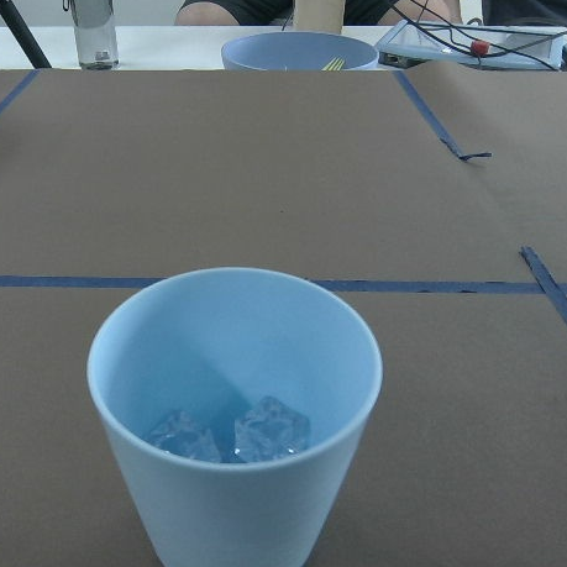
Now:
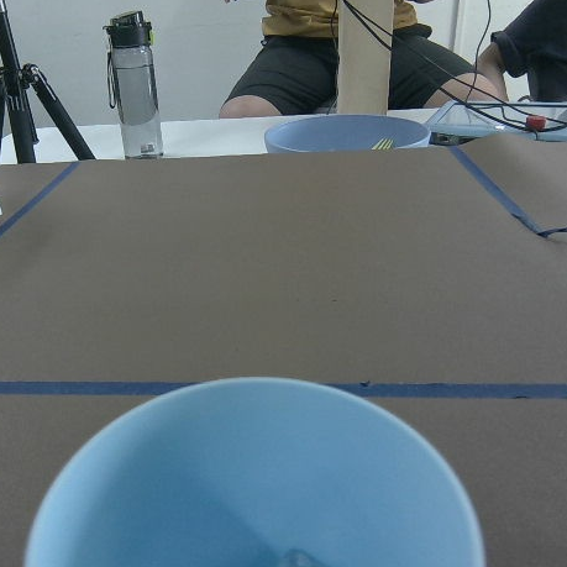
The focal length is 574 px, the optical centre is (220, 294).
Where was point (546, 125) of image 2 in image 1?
[489, 51]
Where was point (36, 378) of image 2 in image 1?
[24, 273]
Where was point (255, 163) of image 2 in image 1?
[212, 80]
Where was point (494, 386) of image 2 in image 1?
[406, 282]
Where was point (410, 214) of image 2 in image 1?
[353, 136]
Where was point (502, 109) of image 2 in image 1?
[450, 32]
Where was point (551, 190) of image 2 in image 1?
[477, 118]
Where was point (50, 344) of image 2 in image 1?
[32, 244]
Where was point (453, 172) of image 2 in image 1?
[395, 97]
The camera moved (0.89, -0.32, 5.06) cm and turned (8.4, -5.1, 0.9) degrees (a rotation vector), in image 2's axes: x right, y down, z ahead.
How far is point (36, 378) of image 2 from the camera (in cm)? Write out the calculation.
Match in image 1: (24, 273)
Lens distortion: small
Corrected for the turn = (24, 273) rotated by (-8.4, 5.1, -0.9) degrees = (79, 360)
Shift in x = 79 - 36 = 43 px
Pixels from centre = 79 - 220 = -141 px
Depth = (focal length * move right - pixels from centre * move ahead) / shift = (574 * 0.89 - (-141) * 5.06) / 43 = (510.86 - (-713.46)) / 43 = 1224.32 / 43 = 28.5 cm
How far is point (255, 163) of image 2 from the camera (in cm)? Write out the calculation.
Match in image 1: (212, 80)
Lens distortion: small
Corrected for the turn = (212, 80) rotated by (-8.4, 5.1, -0.9) degrees = (260, 171)
Shift in y = 171 - 163 = 8 px, too small to triangulate
Depth by eye: about 58.8 cm
